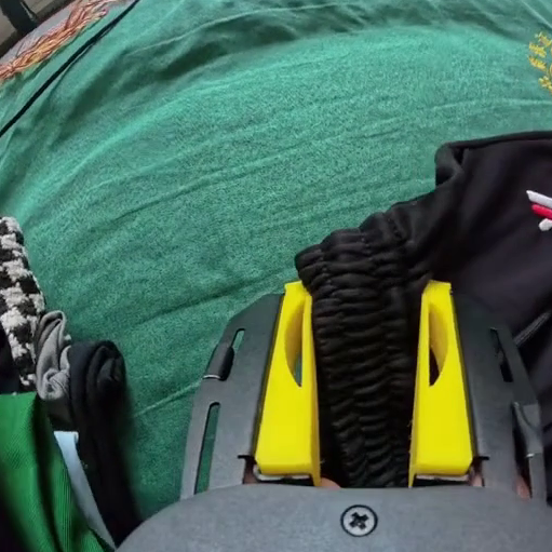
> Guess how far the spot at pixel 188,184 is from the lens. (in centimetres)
28.3 cm
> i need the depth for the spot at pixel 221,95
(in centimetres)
30.5 cm
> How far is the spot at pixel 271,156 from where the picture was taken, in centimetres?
27.5 cm
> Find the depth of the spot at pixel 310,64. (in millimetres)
305 mm
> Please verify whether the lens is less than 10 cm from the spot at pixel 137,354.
nope
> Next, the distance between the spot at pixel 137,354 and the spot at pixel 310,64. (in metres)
0.347 m
